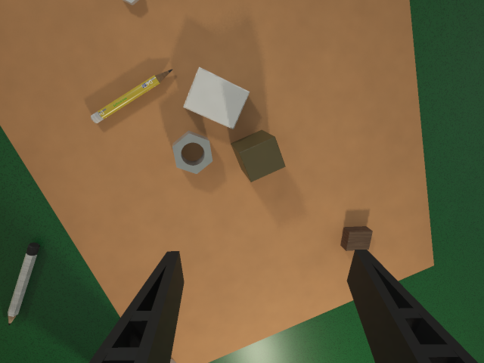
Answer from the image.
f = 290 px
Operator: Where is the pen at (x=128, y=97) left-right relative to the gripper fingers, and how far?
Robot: 12 centimeters left
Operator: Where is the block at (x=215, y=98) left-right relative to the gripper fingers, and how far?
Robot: 3 centimeters left
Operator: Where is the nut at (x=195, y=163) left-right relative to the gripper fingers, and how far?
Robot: 6 centimeters left
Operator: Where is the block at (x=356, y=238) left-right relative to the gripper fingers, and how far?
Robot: 14 centimeters right
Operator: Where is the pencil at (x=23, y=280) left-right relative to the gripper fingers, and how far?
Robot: 25 centimeters left
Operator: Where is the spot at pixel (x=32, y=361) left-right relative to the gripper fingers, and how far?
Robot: 27 centimeters left
